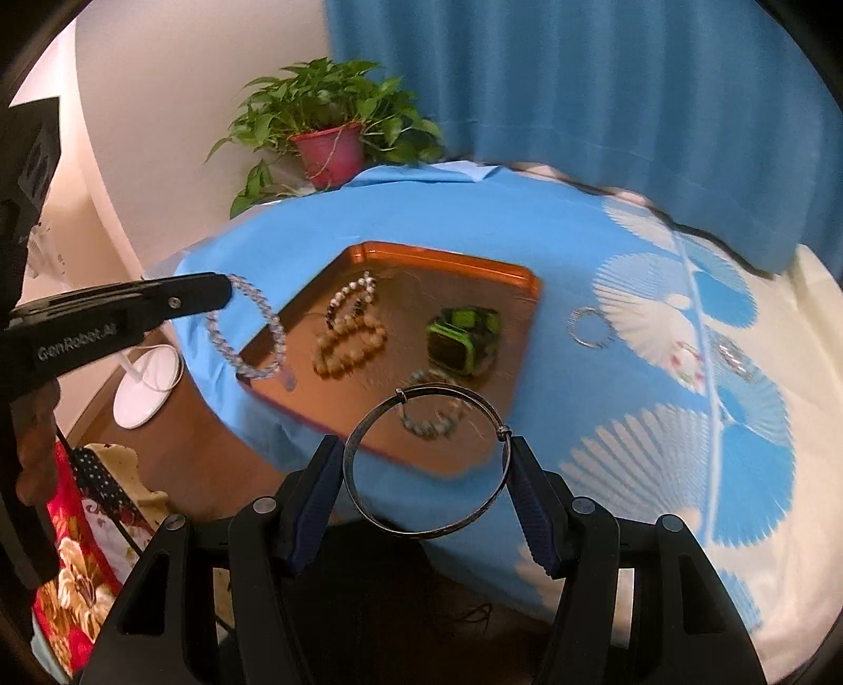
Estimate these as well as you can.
Let's figure out how wide the green watch is.
around 6.2 centimetres

Depth reading at the blue-and-cream patterned cloth?
around 22.2 centimetres

Which has the larger distance to the camera, the tray or the green watch?
the tray

